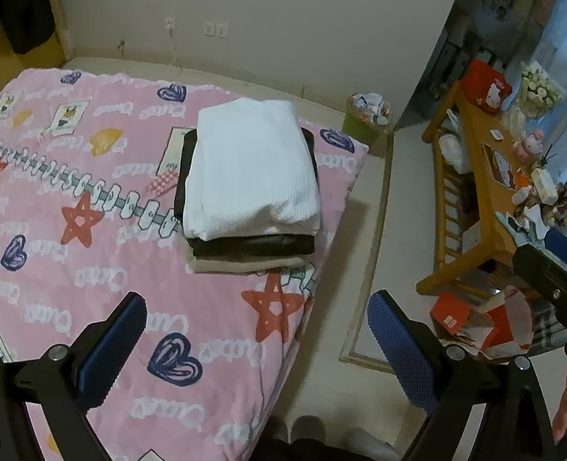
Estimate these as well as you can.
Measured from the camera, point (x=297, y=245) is 21.7 inches away.
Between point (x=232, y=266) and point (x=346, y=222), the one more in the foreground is point (x=232, y=266).
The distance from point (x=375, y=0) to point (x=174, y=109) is 47.5 inches.
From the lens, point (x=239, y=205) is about 19.1 inches away.
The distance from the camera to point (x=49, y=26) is 47.4 inches.
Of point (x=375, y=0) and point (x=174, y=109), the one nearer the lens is point (x=174, y=109).
